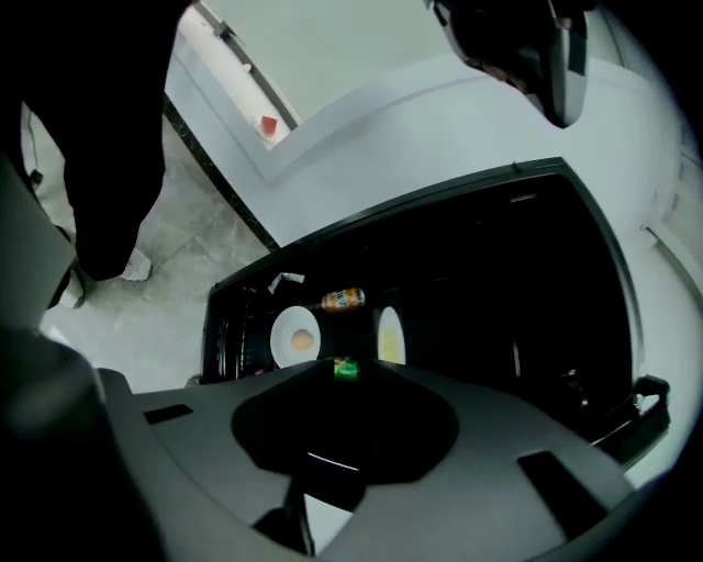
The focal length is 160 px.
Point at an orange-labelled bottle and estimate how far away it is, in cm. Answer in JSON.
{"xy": [342, 299], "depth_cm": 44.8}
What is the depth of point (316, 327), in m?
0.414
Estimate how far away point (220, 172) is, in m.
0.581
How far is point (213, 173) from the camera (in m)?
0.584
